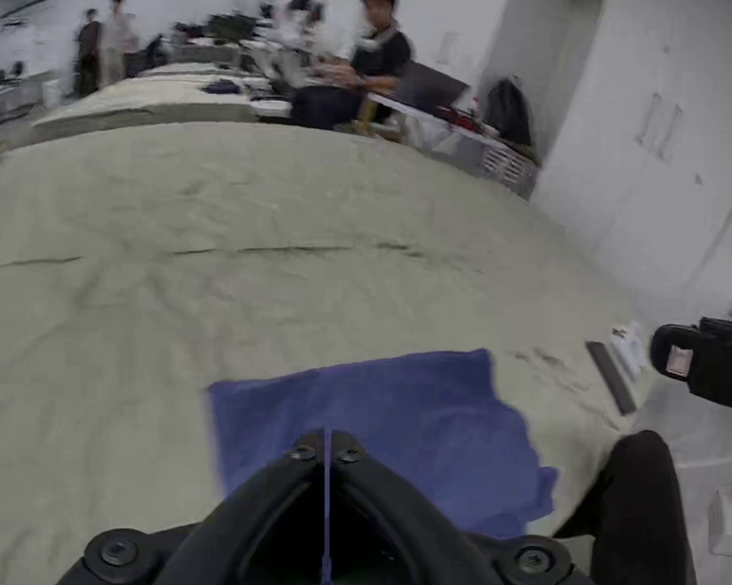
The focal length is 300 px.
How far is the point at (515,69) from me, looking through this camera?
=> From the viewpoint of this photo, the point at (515,69) is 153.2 centimetres away.
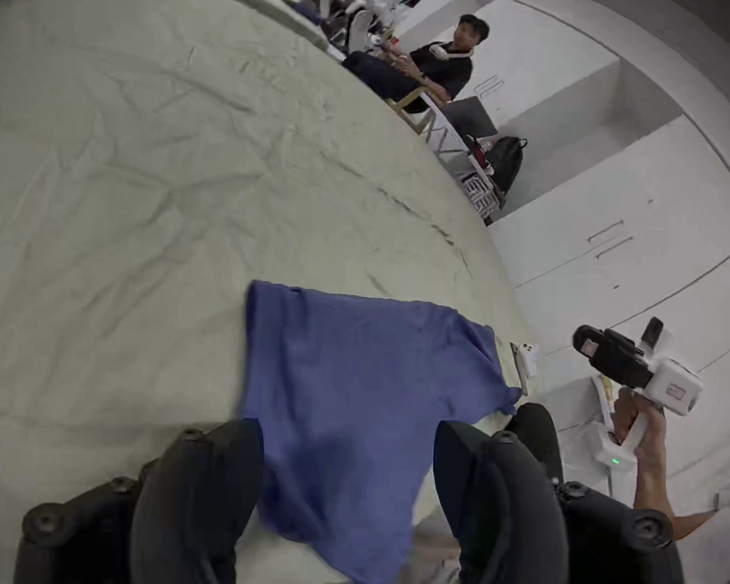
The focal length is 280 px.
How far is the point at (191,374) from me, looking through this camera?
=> From the viewpoint of this photo, the point at (191,374) is 13.7 centimetres away.
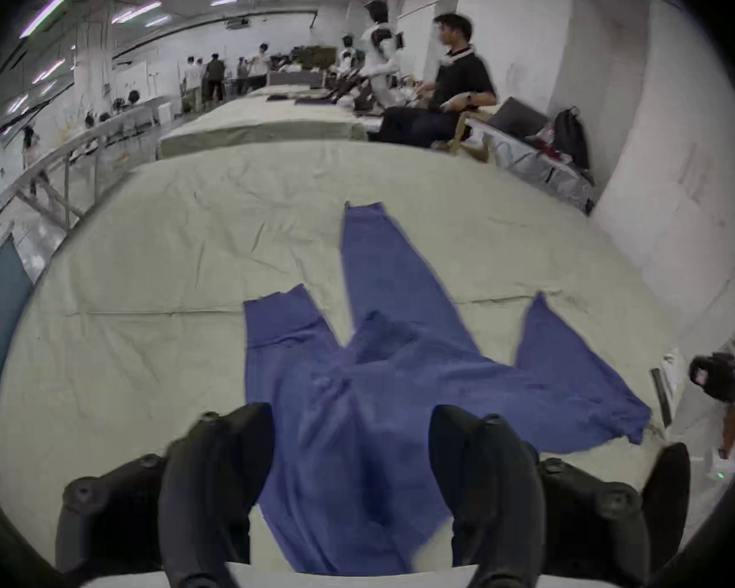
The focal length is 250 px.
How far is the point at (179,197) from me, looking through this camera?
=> From the viewpoint of this photo, the point at (179,197) is 40.5 centimetres away.
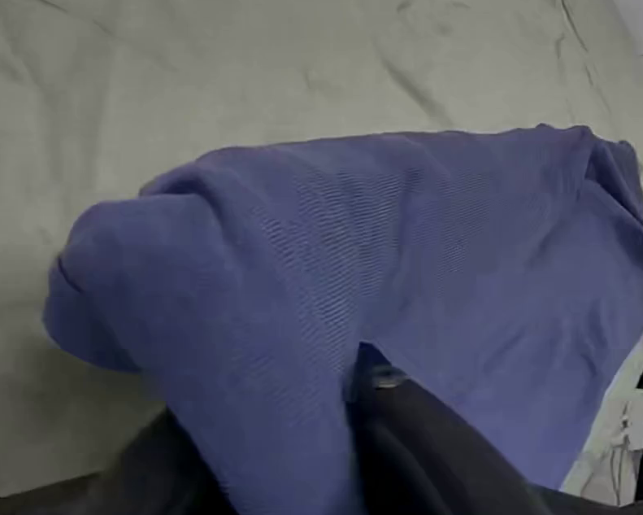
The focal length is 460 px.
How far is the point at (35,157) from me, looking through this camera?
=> From the viewpoint of this photo, the point at (35,157) is 10.7 centimetres away.
